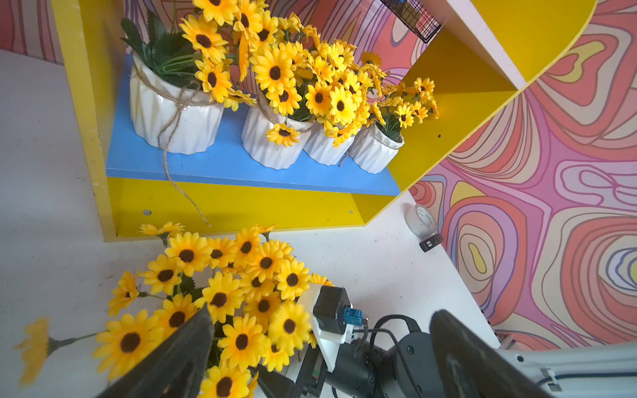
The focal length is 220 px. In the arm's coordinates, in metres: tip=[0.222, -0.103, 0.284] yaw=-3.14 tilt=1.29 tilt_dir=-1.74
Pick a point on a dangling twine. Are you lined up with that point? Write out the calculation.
Dangling twine: at (182, 102)
Going straight down, the gripper lands at: (236, 370)
Error right in the picture ≈ -0.121 m
Error up in the picture ≈ 0.183 m
Picture right, in the arm's axes = (cos(yaw), sin(yaw)) = (cos(-3.14), sin(-3.14)) = (-1.000, -0.002)
Picture up, in the arm's axes = (-sin(yaw), cos(yaw)) = (0.002, -1.000)
Move = error right × picture right + error up × picture up = -0.121 × (-1.000, -0.002) + 0.183 × (0.002, -1.000) = (0.121, -0.183) m
Target = tip + move = (0.222, -0.103) + (0.121, -0.183) = (0.343, -0.286) m
Length of the move = √(0.121² + (-0.183)²) = 0.219 m
Lined up (within 0.02 m)? 0.219 ≥ 0.02, so no
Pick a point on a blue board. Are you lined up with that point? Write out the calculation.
Blue board: at (224, 166)
Going straight down, the gripper lands at: (236, 370)
Error right in the picture ≈ -0.068 m
Error up in the picture ≈ 0.194 m
Picture right, in the arm's axes = (cos(yaw), sin(yaw)) = (cos(-3.14), sin(-3.14)) = (-1.000, -0.002)
Picture up, in the arm's axes = (-sin(yaw), cos(yaw)) = (0.002, -1.000)
Move = error right × picture right + error up × picture up = -0.068 × (-1.000, -0.002) + 0.194 × (0.002, -1.000) = (0.068, -0.194) m
Target = tip + move = (0.222, -0.103) + (0.068, -0.194) = (0.290, -0.297) m
Length of the move = √(0.068² + (-0.194)²) = 0.206 m
Lined up (within 0.02 m)? 0.206 ≥ 0.02, so no
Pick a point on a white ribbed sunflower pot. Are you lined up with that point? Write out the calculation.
White ribbed sunflower pot: at (375, 148)
Going straight down, the gripper lands at: (236, 370)
Error right in the picture ≈ 0.166 m
Error up in the picture ≈ 0.336 m
Picture right, in the arm's axes = (cos(yaw), sin(yaw)) = (cos(-3.14), sin(-3.14)) = (-1.000, -0.002)
Picture up, in the arm's axes = (-sin(yaw), cos(yaw)) = (0.002, -1.000)
Move = error right × picture right + error up × picture up = 0.166 × (-1.000, -0.002) + 0.336 × (0.002, -1.000) = (-0.165, -0.336) m
Target = tip + move = (0.222, -0.103) + (-0.165, -0.336) = (0.057, -0.439) m
Length of the move = √((-0.165)² + (-0.336)²) = 0.374 m
Lined up (within 0.02 m)? 0.374 ≥ 0.02, so no
